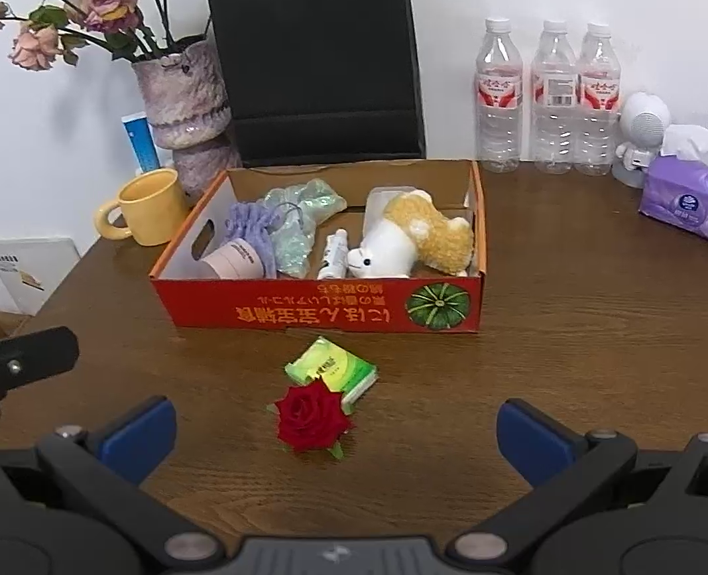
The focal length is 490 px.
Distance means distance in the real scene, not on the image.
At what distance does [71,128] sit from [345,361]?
2.596 feet

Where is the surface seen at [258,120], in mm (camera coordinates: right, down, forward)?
(-127, -225, 631)

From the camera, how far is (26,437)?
0.42 metres

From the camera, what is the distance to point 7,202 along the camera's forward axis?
1013mm

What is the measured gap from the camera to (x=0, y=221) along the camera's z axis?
106.1cm

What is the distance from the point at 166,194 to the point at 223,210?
8.6cm

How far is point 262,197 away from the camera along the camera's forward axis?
2.147ft

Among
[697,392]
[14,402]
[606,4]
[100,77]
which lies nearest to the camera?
[697,392]

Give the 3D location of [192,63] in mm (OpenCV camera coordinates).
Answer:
(-224, -313, 613)

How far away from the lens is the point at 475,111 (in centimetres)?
68.3

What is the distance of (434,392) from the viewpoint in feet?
1.35

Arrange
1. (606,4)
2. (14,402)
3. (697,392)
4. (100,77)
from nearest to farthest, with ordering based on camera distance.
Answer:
1. (697,392)
2. (14,402)
3. (606,4)
4. (100,77)

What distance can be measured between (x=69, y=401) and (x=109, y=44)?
1.582 feet

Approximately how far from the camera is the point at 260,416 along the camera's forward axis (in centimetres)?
41.6

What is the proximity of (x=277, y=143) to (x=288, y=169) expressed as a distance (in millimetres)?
55

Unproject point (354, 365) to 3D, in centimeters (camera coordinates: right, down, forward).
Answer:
(0.1, 6.7, 42.2)

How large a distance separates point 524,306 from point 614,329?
0.315 feet

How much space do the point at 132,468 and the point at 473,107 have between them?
2.283 ft

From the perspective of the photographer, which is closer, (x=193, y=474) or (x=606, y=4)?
(x=193, y=474)

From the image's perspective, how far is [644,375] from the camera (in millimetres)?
386

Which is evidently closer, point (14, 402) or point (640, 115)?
point (14, 402)

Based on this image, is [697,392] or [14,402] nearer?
[697,392]

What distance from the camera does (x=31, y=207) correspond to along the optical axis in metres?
1.00
